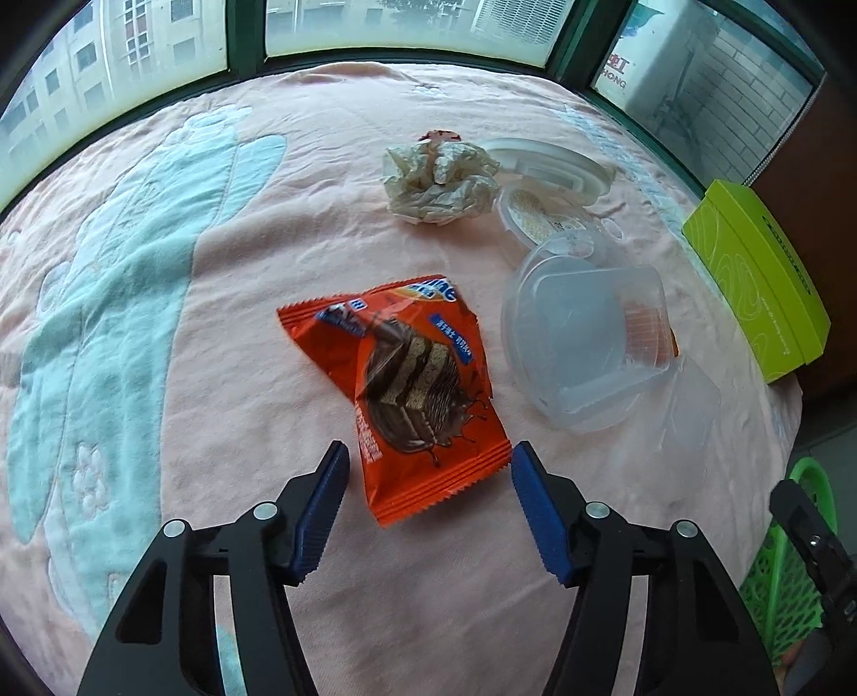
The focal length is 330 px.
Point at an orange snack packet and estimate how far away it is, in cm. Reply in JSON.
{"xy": [400, 349], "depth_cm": 11.2}
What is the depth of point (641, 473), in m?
0.14
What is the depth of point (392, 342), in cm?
11.2
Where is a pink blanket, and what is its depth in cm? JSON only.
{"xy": [444, 600], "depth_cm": 10.8}
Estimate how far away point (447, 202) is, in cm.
16.5
